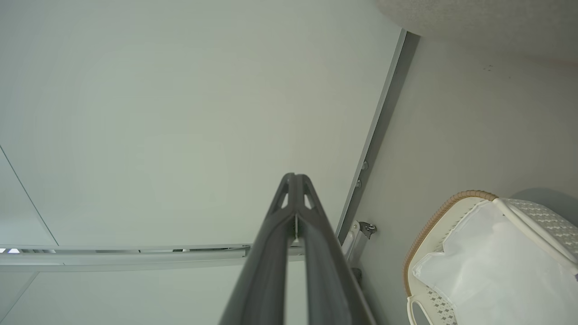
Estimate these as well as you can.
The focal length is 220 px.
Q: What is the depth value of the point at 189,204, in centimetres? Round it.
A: Roughly 83 centimetres.
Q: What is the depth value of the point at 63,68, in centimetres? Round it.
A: Roughly 56 centimetres.
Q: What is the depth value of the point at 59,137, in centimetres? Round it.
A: Roughly 63 centimetres.
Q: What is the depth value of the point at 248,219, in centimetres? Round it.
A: Roughly 92 centimetres.
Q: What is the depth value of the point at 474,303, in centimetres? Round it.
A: Roughly 40 centimetres.
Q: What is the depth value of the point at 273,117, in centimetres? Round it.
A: Roughly 71 centimetres.
